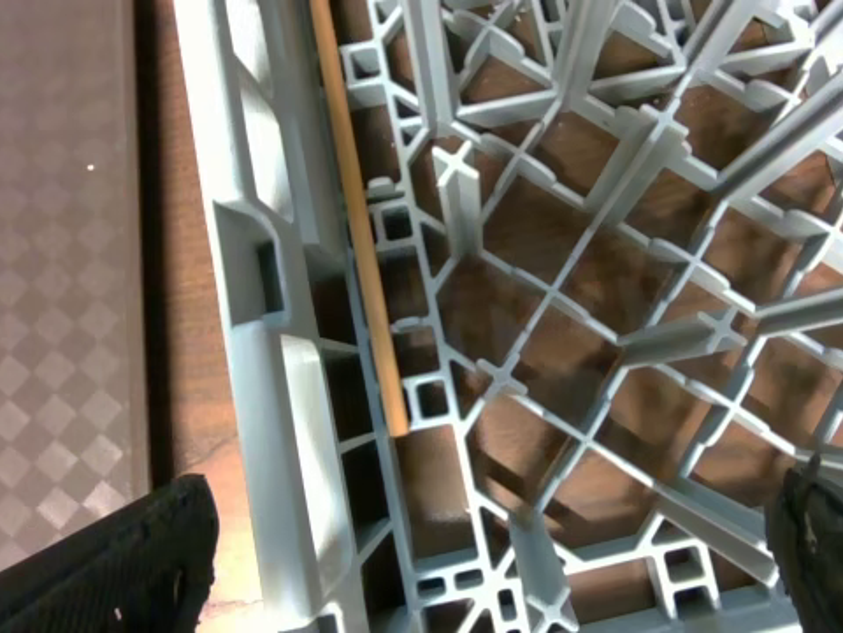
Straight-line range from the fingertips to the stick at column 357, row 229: 0.136 m.
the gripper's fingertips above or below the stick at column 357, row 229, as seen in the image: Below.
